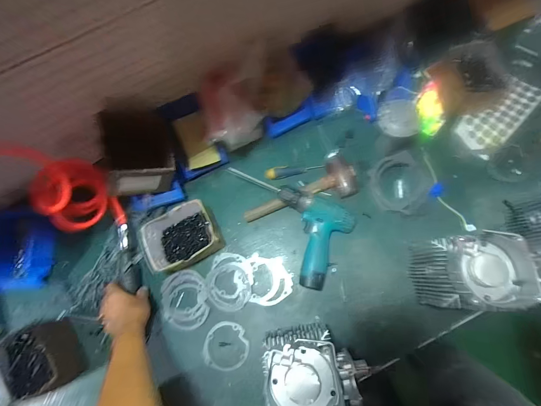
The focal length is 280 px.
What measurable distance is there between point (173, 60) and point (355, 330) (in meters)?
0.771

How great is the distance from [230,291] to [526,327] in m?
1.507

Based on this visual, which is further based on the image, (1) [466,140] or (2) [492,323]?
(2) [492,323]

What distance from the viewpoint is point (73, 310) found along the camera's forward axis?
0.661m

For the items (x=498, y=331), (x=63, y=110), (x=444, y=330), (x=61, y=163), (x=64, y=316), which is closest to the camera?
(x=61, y=163)

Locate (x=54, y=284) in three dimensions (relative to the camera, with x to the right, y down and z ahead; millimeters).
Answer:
(-537, 203, 699)

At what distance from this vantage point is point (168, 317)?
0.653 metres

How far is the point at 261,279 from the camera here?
2.151 ft

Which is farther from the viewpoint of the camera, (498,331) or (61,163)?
(498,331)

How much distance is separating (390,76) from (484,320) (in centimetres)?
142.4

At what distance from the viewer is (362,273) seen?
2.135 feet

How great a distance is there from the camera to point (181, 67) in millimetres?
718

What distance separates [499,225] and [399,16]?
53.6 centimetres

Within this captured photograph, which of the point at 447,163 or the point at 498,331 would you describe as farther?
the point at 498,331

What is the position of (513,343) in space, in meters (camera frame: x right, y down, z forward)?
(1.158, 0.667, 1.341)

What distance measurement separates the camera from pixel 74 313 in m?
0.668

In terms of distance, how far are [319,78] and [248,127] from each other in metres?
0.225

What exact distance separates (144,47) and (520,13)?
97.4 cm

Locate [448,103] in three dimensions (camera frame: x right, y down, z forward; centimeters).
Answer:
(45.3, -25.2, 71.5)

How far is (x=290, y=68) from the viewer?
0.643 metres

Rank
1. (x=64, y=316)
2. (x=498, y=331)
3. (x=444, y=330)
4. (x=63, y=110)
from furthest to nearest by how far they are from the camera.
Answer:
(x=498, y=331)
(x=63, y=110)
(x=64, y=316)
(x=444, y=330)

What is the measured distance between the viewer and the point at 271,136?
70.0 cm

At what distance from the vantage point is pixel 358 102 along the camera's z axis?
2.176 ft
